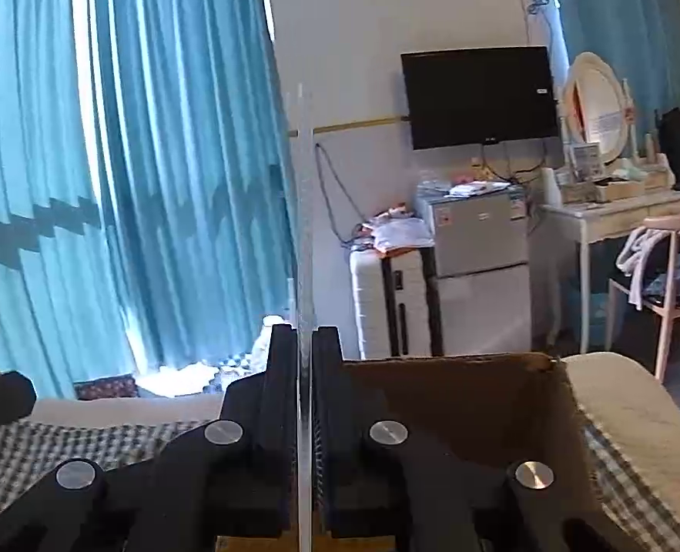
[request] How far into the scene is the point at x=442, y=340, counting from the camera? In m, please. Format: JSON
[reply] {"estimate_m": 1.88}
[request] I need to know: is the point at x=467, y=192 over 1 metre from the camera? Format: JSON
[reply] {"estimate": true}
[request] does the point at x=379, y=0 sit further than 4 metres away from the lens
Format: JSON
[reply] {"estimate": false}
[request] I'd like the distance from the camera to the point at x=215, y=16. In m, please. Format: JSON
[reply] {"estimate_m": 1.98}
[request] How far does the point at x=227, y=430 lie from the point of view of this shot? In m, please. Format: JSON
[reply] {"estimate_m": 0.08}
[request] Tell me how far into the scene the point at x=668, y=344 sits, measured from the camera. In m, please. Format: JSON
[reply] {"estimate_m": 1.38}
